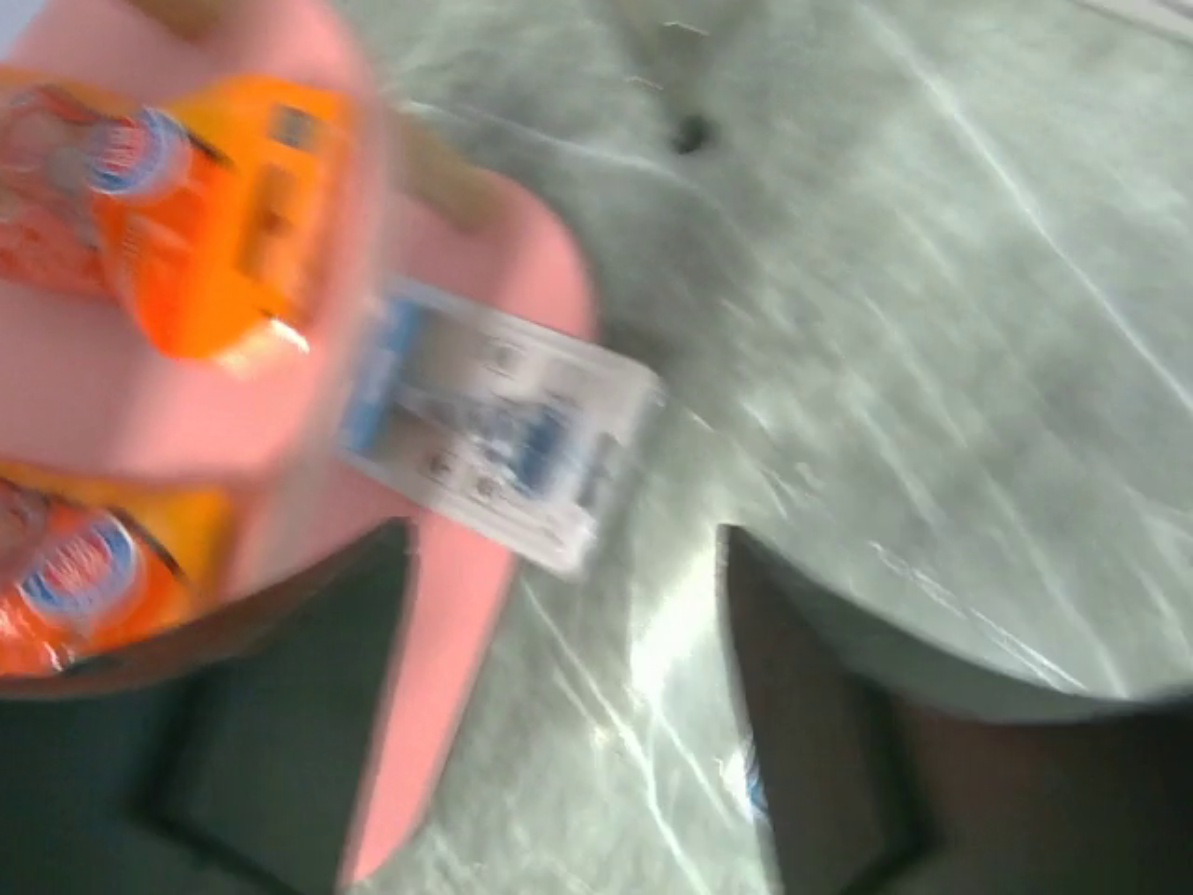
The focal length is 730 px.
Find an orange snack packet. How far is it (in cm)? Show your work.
Location: (183, 209)
Opposite edges: (165, 352), (175, 101)
Apparent size = √((175 − 165)² + (352 − 101)²) = 251 px
Actual size ≈ 6.2 cm
Depth = focal length × actual size ÷ apparent size = 730 × 6.2 ÷ 251 = 18.0 cm
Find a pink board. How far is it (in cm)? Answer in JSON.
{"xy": [151, 418], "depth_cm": 21.2}
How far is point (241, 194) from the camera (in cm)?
17.4
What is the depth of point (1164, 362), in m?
0.293
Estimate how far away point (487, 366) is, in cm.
36.2
